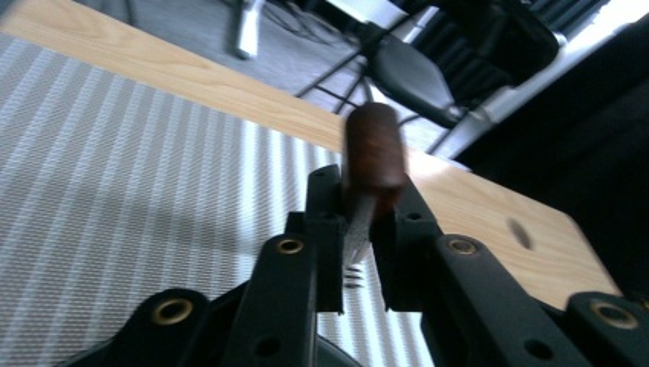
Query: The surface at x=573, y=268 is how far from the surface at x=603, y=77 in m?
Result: 1.108
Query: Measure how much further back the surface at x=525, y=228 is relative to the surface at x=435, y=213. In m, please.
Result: 0.113
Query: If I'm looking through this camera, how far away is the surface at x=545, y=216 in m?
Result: 0.540
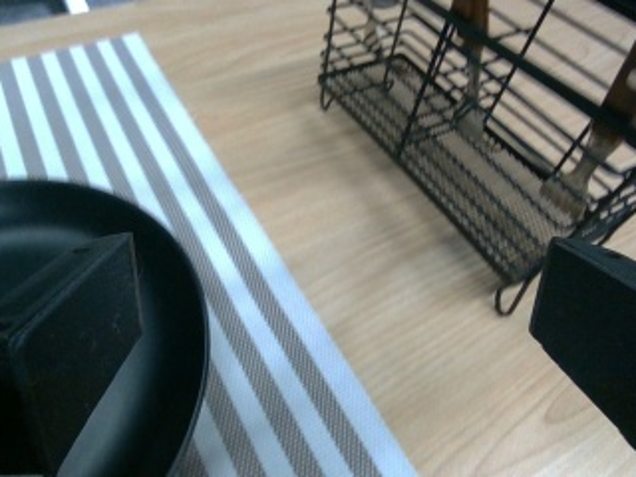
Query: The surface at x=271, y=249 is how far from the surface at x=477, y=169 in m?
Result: 0.165
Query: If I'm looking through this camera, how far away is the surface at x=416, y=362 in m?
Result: 0.229
